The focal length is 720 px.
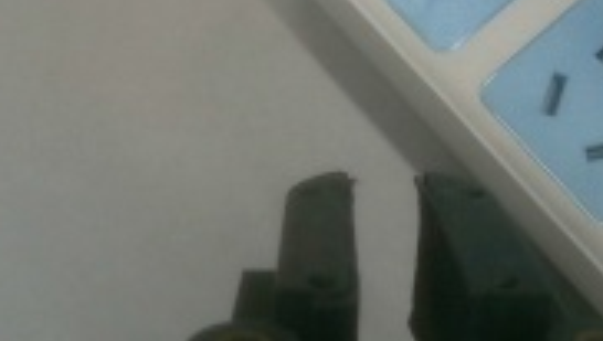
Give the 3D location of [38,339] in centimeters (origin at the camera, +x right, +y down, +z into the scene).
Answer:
(-6.0, 3.9, 16.5)

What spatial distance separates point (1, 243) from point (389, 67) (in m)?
0.10

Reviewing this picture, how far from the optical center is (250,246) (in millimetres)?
162

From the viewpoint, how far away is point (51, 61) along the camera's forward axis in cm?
17.4

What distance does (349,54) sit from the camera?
166mm

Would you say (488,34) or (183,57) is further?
(183,57)

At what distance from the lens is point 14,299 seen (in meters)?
0.17

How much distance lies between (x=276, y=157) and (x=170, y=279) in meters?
0.04

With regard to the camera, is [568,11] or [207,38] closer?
[568,11]

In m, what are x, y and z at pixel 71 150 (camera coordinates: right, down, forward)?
(-0.054, -0.005, 0.170)

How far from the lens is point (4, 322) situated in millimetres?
166

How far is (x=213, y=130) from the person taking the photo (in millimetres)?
167

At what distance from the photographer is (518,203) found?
13.4cm

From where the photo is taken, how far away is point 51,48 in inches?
6.87

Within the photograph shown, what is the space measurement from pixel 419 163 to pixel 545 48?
40 mm

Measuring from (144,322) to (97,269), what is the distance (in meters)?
0.02

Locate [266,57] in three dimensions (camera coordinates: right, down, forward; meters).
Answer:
(-0.008, -0.026, 0.168)

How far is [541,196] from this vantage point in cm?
12.7

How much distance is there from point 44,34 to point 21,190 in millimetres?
38

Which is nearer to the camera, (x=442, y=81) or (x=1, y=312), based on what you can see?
(x=442, y=81)

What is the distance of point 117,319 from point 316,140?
60 millimetres
